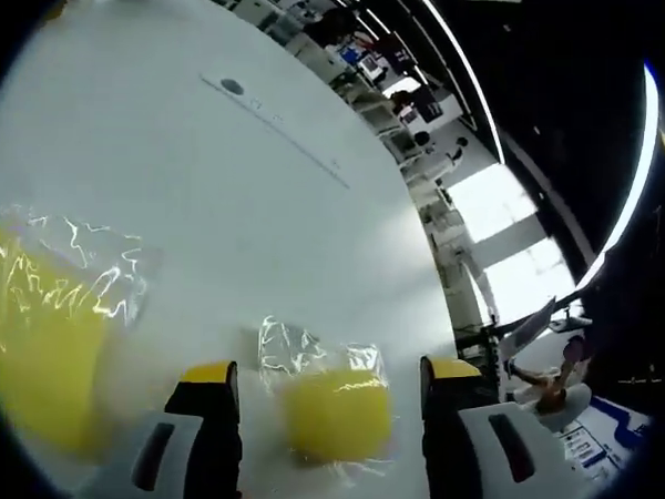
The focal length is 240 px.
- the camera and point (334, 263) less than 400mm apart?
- yep
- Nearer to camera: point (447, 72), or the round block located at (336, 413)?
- the round block located at (336, 413)
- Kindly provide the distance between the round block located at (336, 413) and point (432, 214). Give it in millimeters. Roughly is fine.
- 4717mm
